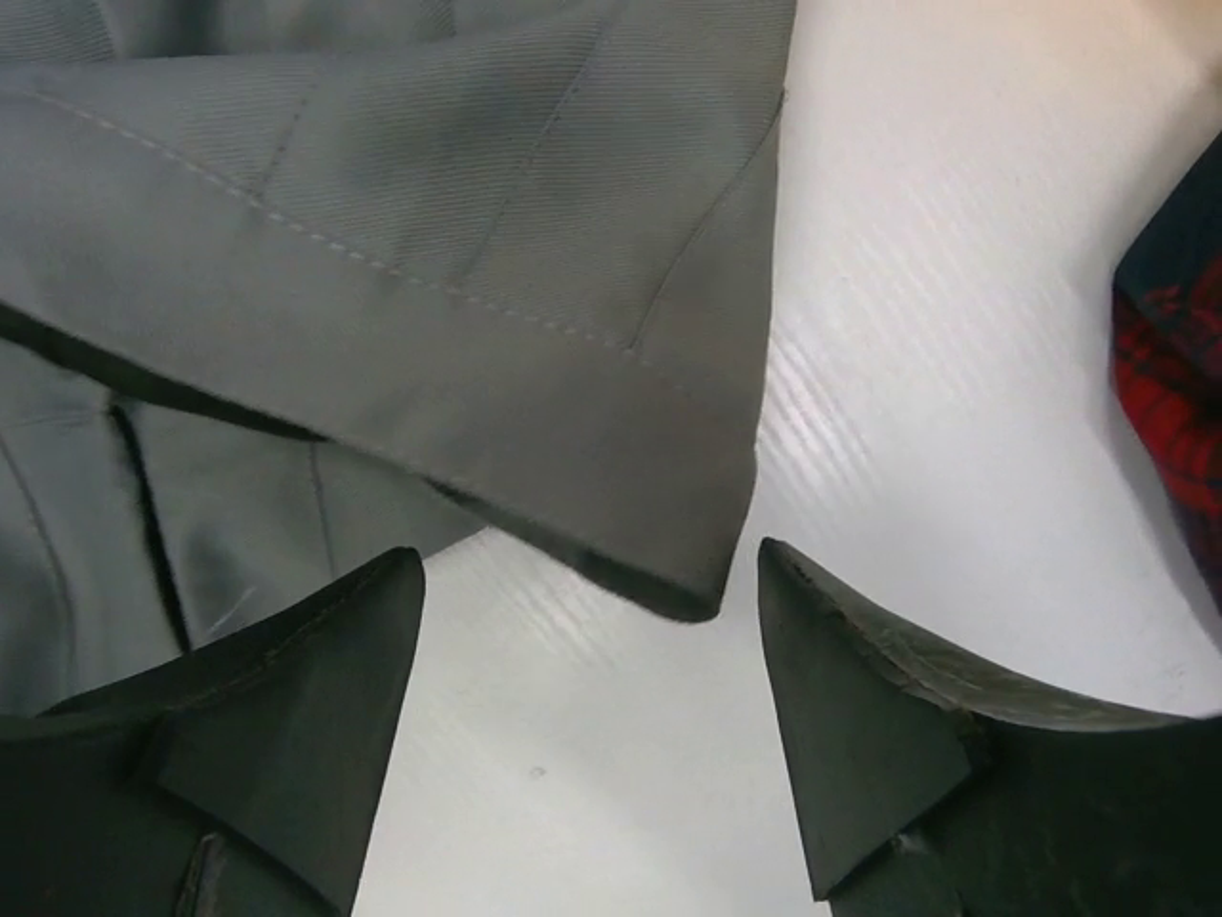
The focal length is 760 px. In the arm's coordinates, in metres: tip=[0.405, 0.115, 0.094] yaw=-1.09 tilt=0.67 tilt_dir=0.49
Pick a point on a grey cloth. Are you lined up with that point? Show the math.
Grey cloth: at (384, 256)
Where the gripper would land if lowered straight down: (594, 513)
Error right in the picture ≈ -0.044 m
Error up in the picture ≈ 0.060 m
Picture right, in the arm's axes = (cos(yaw), sin(yaw)) = (cos(-1.09), sin(-1.09)) = (0.462, -0.887)
Picture up, in the arm's axes = (-sin(yaw), cos(yaw)) = (0.887, 0.462)
Move = error right × picture right + error up × picture up = -0.044 × (0.462, -0.887) + 0.060 × (0.887, 0.462) = (0.033, 0.067) m
Goal = tip + move = (0.405, 0.115) + (0.033, 0.067) = (0.438, 0.182) m
Length of the move = √(0.033² + 0.067²) = 0.075 m
Lined up (within 0.02 m)? 0.075 ≥ 0.02, so no
